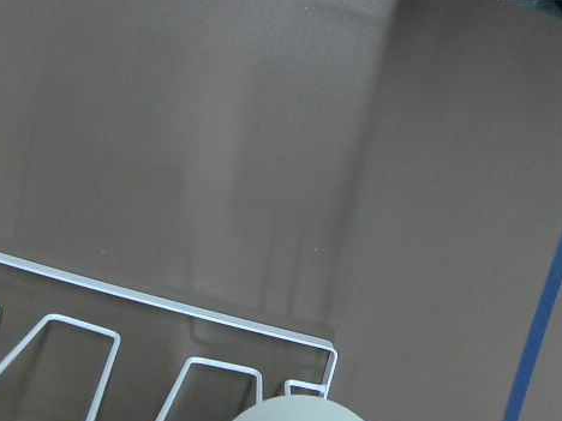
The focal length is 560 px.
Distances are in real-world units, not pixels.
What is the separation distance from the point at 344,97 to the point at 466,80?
76mm

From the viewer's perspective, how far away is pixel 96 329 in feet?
1.09

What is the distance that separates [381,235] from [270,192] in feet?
0.24

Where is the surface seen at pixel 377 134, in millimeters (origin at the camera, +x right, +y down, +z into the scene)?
(59, -46, 341)

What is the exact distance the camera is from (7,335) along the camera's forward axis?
331 millimetres

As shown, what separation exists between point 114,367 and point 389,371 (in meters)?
0.17

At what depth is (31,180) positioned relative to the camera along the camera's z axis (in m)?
0.33

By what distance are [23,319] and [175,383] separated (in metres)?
0.10

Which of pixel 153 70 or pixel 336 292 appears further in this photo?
pixel 336 292

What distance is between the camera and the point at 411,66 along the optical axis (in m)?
0.34

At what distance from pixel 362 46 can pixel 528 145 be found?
0.12 metres

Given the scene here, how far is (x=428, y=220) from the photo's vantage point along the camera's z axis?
348mm

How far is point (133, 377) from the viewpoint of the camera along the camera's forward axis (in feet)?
1.12

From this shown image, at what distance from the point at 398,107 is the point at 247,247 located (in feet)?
0.41

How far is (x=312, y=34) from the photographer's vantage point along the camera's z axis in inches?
13.04

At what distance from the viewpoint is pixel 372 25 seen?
33.4cm

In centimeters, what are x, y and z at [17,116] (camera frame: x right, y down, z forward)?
(-15.7, -5.6, 32.2)

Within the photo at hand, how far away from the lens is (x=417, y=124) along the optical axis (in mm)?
342

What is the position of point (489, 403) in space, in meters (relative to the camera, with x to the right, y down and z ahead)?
(0.132, 0.122, 0.363)

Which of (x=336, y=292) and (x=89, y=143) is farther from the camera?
(x=336, y=292)
